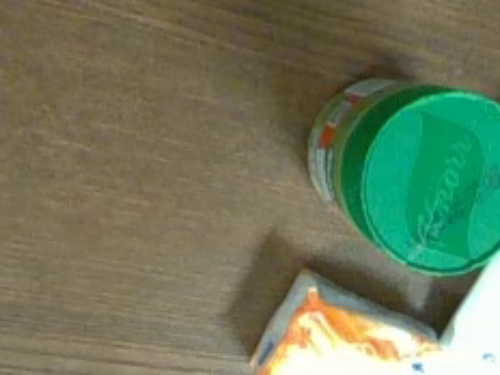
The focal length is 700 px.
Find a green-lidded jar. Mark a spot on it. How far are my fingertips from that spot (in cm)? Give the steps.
Where the fingertips would meet: pixel (268, 343), depth ≈ 9.5 cm
Green-lidded jar: pixel (419, 149), depth ≈ 24.1 cm
Forward = object depth - fingertip depth = 24.1 - 9.5 = 14.6 cm
Right of the fingertips ≈ 5.0 cm
Down from the fingertips ≈ -1.5 cm
Straight-line distance = sqrt(forward^2 + right^2 + down^2) = sqrt(14.6^2 + 5.0^2 + (-1.5)^2) = 15.5 cm
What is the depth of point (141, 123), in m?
0.307
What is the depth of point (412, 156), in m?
0.241
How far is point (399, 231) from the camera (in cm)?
24.3
